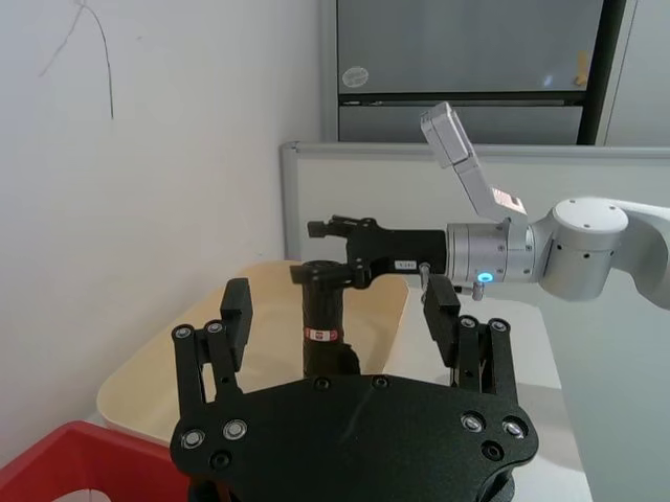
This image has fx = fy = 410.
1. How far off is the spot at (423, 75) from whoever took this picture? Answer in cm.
114.0 cm
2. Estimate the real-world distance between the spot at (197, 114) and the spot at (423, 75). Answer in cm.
76.4 cm
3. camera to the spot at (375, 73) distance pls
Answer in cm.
116.8 cm
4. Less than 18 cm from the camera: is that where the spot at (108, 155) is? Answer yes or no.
no
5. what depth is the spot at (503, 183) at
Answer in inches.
32.0 in
